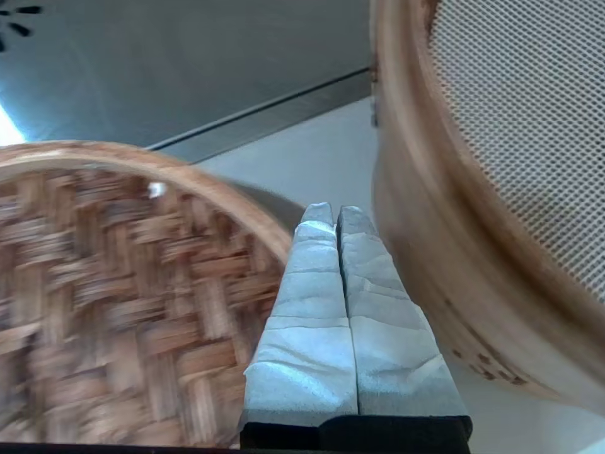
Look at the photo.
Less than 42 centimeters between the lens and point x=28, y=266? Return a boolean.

true

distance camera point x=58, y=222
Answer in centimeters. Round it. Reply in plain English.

About 19 centimeters.

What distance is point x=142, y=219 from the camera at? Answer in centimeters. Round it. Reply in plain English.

19 centimeters.

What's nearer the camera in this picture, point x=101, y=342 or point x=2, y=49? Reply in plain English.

Pretty sure it's point x=101, y=342.

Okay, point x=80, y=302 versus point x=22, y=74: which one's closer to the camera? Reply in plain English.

Point x=80, y=302 is the nearer one.

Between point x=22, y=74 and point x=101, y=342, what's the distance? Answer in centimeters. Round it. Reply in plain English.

About 27 centimeters, straight-line.

